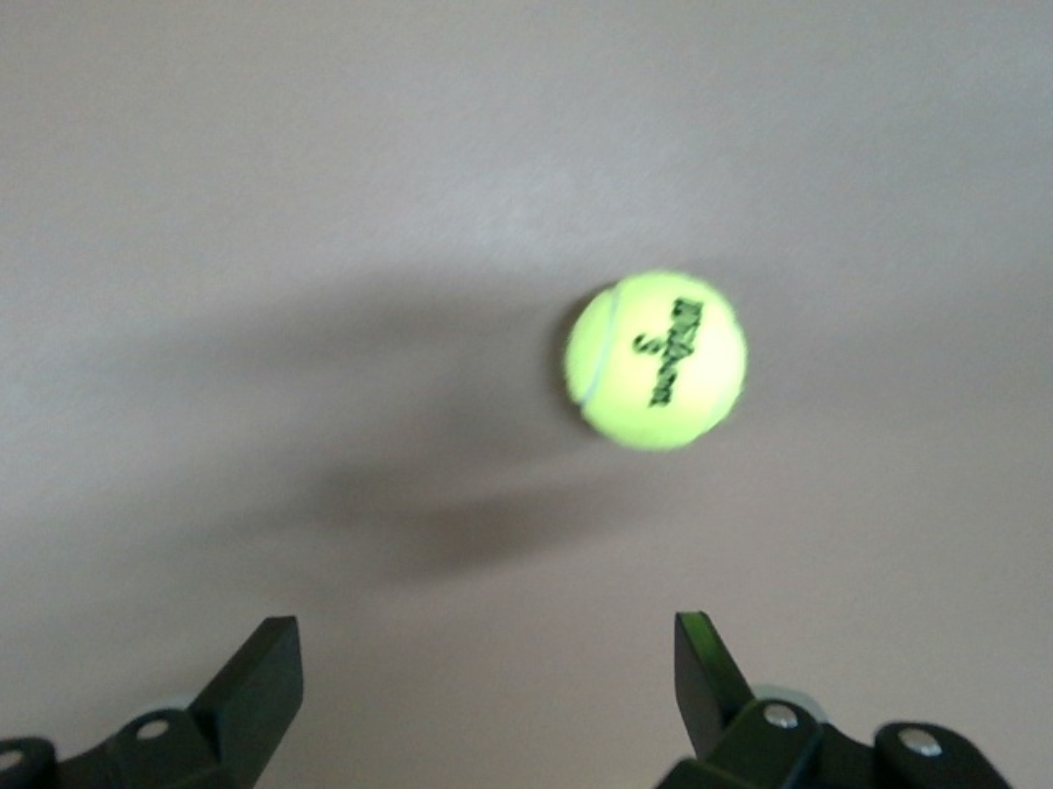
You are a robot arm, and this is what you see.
Q: The ball — how wide is it in reality? Roughly is fine.
A: 3in
Q: what is distance of the ball to the camera
Roughly is fine.
A: 9in
